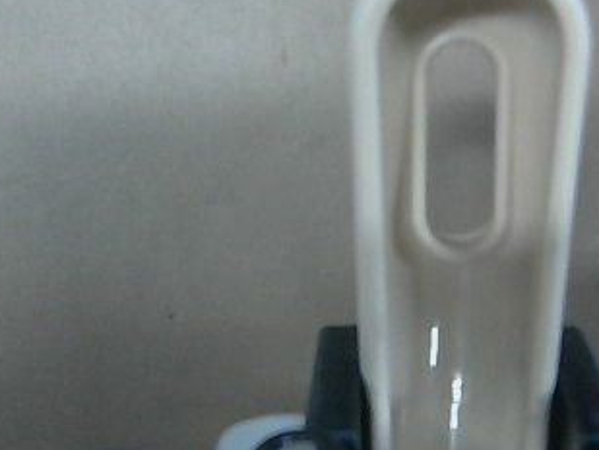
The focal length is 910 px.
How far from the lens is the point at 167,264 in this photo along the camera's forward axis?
0.741 feet

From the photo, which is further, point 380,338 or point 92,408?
point 92,408

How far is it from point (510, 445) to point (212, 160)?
102mm

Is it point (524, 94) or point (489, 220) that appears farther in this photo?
point (489, 220)

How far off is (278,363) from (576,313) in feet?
0.243

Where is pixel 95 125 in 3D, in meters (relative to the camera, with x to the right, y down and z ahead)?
(-0.049, -0.024, 0.223)

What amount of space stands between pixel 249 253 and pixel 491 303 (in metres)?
0.083

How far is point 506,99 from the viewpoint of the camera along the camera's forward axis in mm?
154

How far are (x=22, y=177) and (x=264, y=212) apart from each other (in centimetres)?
5.9

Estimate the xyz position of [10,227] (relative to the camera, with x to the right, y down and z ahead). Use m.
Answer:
(-0.070, 0.000, 0.229)

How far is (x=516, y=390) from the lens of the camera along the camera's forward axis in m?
0.153

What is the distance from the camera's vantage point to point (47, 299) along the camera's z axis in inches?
9.06

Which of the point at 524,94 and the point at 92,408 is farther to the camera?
the point at 92,408

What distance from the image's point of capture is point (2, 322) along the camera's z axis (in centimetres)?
23.2

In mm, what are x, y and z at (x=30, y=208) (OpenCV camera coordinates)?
(-65, -4, 227)

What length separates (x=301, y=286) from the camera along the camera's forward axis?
22.3 centimetres

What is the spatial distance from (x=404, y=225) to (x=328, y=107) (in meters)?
0.074

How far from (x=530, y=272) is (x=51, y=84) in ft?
0.425

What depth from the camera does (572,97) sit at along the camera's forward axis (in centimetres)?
13.7

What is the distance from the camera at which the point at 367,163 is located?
0.431ft

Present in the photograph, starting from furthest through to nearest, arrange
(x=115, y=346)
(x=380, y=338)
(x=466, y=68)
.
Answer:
(x=115, y=346), (x=466, y=68), (x=380, y=338)

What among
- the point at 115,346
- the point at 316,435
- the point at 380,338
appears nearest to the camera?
the point at 316,435

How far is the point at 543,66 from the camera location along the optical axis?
139mm
